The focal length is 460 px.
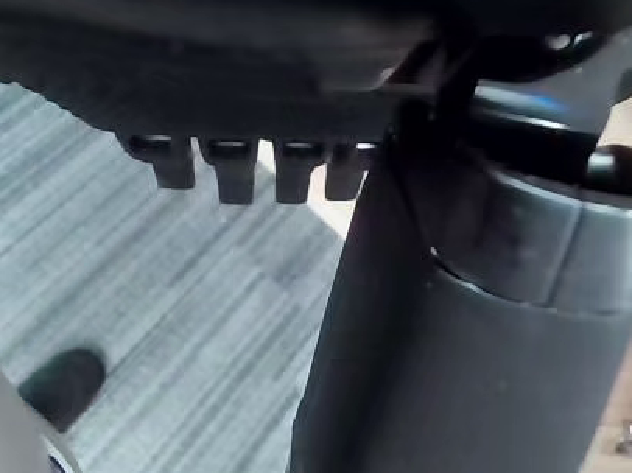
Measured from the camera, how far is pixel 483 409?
4.5cm

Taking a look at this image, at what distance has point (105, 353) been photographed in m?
0.543

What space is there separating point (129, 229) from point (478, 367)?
23.89 inches

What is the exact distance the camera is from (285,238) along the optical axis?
66.5 cm

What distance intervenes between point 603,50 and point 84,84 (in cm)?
6.5

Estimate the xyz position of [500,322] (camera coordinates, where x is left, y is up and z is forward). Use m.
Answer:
(-0.017, -0.008, 0.043)

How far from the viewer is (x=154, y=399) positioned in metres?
0.548

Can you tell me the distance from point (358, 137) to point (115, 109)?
0.042 metres

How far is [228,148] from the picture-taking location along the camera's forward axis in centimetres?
11.7

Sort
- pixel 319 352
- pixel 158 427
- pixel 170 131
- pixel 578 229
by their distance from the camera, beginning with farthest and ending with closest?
pixel 158 427 → pixel 170 131 → pixel 319 352 → pixel 578 229

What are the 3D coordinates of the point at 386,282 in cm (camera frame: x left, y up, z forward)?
(-0.7, -0.5, 4.9)

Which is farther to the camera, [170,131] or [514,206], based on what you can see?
[170,131]

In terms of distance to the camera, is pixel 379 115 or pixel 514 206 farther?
pixel 379 115

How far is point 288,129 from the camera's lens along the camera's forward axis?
8.8cm

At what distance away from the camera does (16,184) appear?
0.562 meters

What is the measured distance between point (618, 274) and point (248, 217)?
62.6 centimetres

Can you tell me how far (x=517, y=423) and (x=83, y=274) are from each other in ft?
1.964

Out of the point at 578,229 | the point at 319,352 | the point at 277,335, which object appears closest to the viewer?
the point at 578,229

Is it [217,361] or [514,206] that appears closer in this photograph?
[514,206]

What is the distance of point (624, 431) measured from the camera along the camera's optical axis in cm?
58.2

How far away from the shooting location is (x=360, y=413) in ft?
0.169

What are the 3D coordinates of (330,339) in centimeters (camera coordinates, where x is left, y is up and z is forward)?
(-0.2, -1.3, 5.9)
